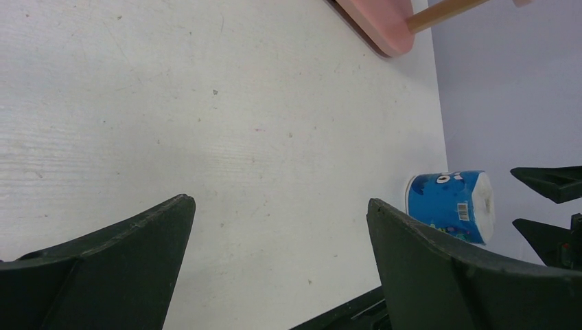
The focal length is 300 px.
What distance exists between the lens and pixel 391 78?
0.51 meters

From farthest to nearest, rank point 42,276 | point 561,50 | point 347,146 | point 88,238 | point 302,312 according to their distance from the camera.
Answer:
point 561,50 > point 347,146 > point 302,312 > point 88,238 > point 42,276

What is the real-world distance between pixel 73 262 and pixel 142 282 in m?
0.04

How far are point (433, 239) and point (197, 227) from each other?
0.611ft

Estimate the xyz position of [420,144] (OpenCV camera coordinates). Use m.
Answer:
(0.247, -0.045, 0.558)

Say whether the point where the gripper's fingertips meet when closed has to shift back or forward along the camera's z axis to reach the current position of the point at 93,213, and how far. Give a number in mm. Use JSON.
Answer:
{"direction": "forward", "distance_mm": 37}

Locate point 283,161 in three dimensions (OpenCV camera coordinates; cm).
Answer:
(-0.6, -0.7, 30.7)

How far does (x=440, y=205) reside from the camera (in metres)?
0.45

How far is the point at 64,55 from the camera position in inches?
7.29

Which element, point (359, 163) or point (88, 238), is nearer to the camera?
point (88, 238)

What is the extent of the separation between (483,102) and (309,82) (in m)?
0.50

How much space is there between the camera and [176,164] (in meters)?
0.23

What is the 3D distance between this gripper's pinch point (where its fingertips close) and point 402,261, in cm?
6.6

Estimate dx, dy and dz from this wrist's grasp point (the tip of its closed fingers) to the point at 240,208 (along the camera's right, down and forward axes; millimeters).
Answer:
(-38, 18, 114)

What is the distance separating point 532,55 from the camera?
0.59 metres

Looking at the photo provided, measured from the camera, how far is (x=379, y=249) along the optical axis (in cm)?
12.9

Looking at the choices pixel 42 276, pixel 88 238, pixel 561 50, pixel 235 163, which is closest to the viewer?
pixel 42 276

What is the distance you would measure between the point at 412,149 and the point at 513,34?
1.169 feet

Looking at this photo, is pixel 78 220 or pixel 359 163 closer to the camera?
pixel 78 220

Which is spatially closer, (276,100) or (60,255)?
(60,255)

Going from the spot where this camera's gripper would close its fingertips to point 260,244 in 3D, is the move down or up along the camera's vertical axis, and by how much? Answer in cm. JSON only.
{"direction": "down", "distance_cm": 5.3}

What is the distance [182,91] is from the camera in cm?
23.8

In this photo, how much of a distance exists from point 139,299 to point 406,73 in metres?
0.57

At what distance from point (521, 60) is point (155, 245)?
76.3cm

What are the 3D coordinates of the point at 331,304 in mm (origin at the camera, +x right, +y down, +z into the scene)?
(47, 153, 332)

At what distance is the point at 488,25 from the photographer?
644mm

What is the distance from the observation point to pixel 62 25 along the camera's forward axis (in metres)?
0.19
